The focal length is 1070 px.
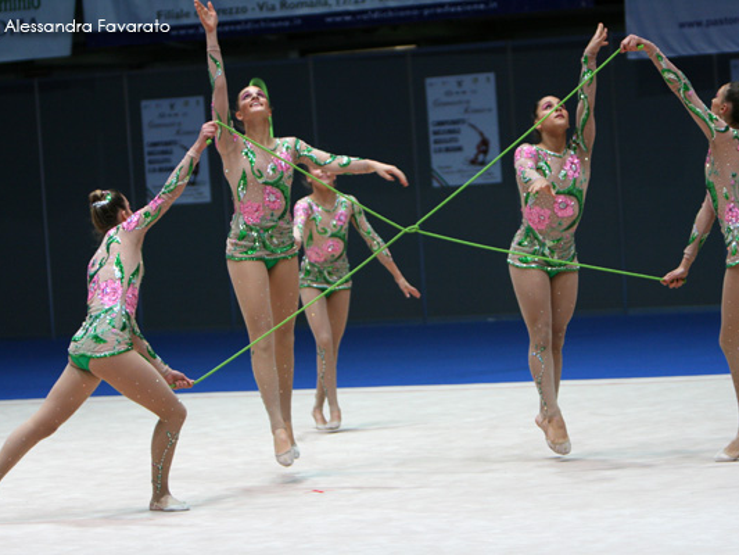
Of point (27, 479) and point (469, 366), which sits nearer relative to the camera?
point (27, 479)

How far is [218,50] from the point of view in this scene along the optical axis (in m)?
5.28

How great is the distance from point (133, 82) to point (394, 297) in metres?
4.35

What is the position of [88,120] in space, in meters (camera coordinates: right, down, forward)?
(-3.66, -2.05, 13.93)

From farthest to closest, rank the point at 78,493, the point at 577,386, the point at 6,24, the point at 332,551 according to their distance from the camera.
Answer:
the point at 6,24, the point at 577,386, the point at 78,493, the point at 332,551

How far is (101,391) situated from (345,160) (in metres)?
4.29

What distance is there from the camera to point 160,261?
13851 mm

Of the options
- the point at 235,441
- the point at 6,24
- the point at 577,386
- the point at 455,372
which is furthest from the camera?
the point at 6,24

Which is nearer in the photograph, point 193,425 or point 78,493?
point 78,493

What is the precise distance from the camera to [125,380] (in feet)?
13.9

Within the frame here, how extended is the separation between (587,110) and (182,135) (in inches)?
357

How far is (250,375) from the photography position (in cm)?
916

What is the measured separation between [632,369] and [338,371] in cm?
254

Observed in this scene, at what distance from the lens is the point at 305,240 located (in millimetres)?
6725

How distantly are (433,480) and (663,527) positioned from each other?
131 centimetres

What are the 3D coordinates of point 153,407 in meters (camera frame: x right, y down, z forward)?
(-0.88, 0.53, 4.35)

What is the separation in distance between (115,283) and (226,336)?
28.9ft

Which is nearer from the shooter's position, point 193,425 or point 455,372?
point 193,425

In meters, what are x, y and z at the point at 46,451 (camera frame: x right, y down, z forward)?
(-1.81, 0.97, 6.00)

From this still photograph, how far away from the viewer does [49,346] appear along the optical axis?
13081 mm

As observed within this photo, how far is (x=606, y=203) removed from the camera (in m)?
12.7

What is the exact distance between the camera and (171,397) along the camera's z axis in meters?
4.36

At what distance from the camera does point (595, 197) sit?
12.7 m
